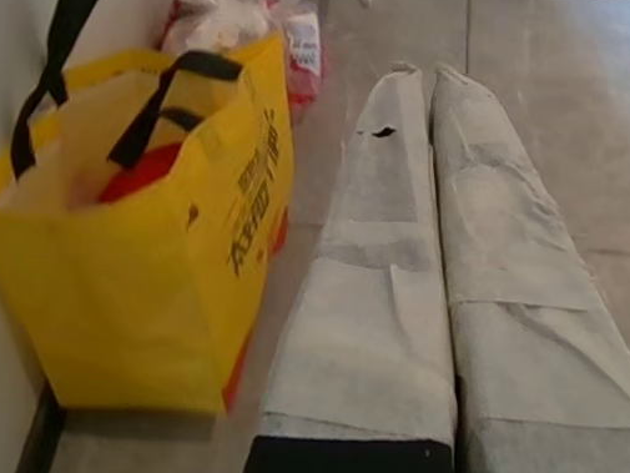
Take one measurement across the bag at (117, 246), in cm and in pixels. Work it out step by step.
True size ≈ 31.6 cm
Edge pixels: (63, 404), (184, 54)
Apparent size = √((184 - 63)² + (404 - 54)²) = 370 px
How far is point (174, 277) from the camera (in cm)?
59.9
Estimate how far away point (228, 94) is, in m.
0.686
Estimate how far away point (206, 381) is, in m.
0.660
